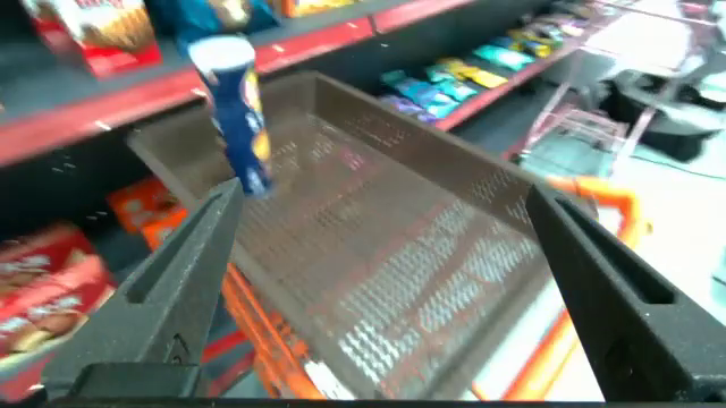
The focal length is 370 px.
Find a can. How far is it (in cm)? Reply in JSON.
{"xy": [222, 52], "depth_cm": 40.8}
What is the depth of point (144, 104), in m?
0.508
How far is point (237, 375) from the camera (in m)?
1.031
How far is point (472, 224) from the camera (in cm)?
52.1
